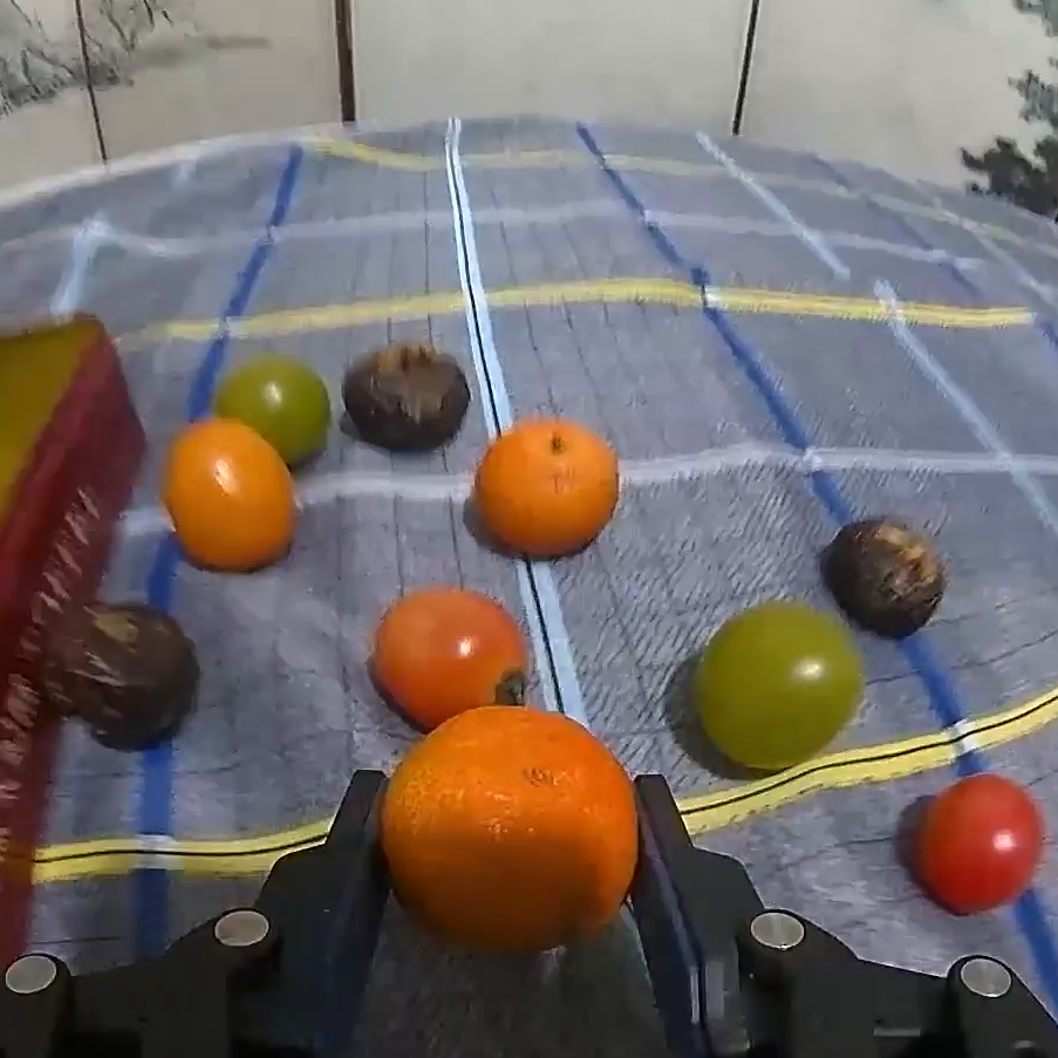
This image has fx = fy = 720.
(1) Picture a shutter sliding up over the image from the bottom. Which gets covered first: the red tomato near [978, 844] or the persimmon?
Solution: the red tomato
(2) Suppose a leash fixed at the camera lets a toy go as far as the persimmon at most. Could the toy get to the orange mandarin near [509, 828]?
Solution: yes
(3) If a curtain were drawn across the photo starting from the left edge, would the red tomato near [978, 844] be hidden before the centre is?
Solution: no
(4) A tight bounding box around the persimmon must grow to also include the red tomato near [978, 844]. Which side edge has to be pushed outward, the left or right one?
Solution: right
